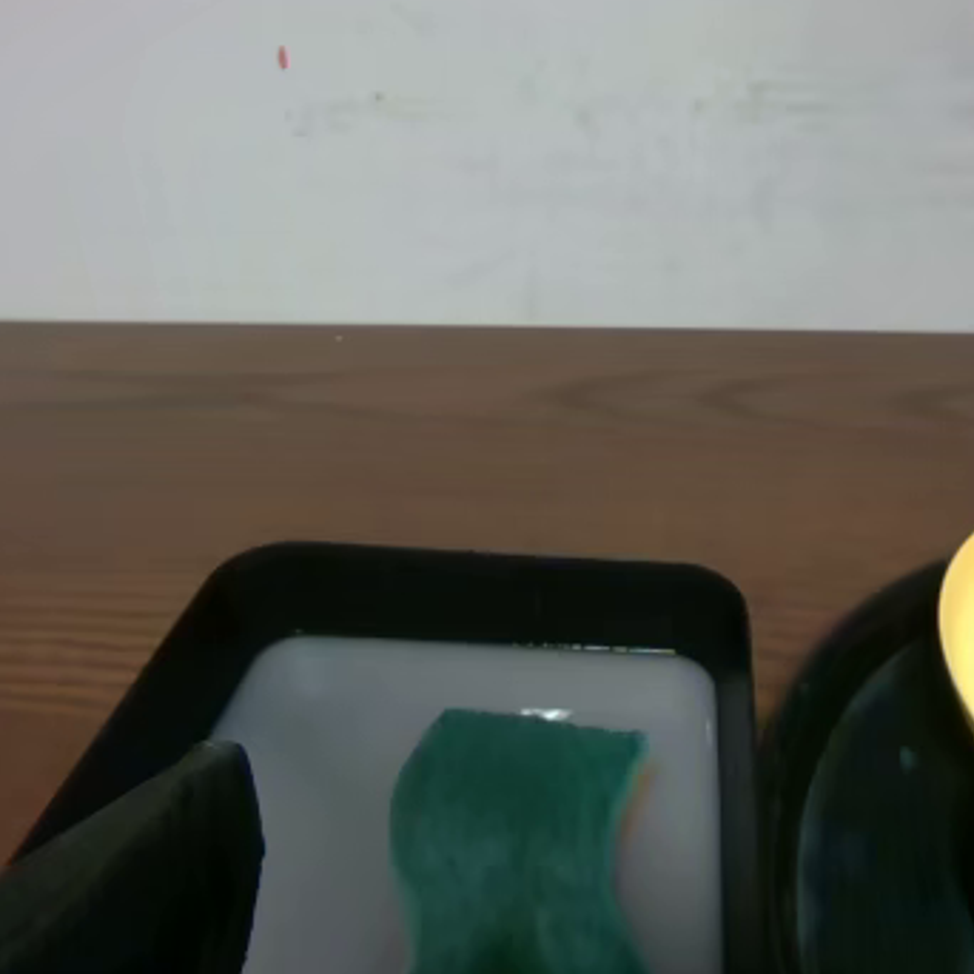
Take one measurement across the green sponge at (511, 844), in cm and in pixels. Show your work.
Physical span ≈ 5.9 cm
Edges: (391, 844), (613, 844)
Span in the image = 613 − 391 = 222 px
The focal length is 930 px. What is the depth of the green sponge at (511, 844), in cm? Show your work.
Distance from the camera = focal length × physical span ÷ span in the image = 930 × 5.9 ÷ 222 = 24.7 cm
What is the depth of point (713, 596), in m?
0.323
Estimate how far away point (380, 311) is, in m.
0.611
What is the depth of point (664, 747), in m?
0.306
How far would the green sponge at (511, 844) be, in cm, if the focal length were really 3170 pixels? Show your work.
Distance from the camera = focal length × physical span ÷ span in the image = 3170 × 5.9 ÷ 222 = 84.2 cm
